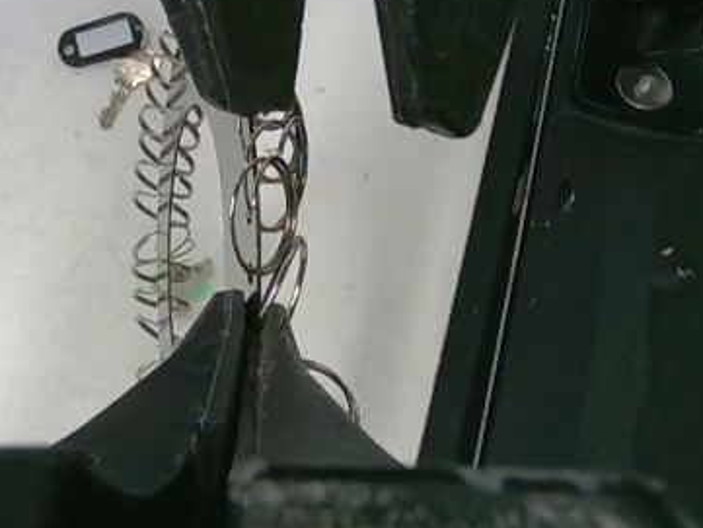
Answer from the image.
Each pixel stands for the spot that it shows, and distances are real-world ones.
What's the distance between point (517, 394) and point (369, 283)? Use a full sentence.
Point (517, 394) and point (369, 283) are 8.4 cm apart.
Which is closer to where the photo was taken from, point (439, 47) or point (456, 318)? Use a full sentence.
Checking point (439, 47) against point (456, 318), the one with less depth is point (439, 47).
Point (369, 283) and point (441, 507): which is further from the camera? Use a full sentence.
Depth comparison of point (369, 283) and point (441, 507): the farther is point (369, 283).
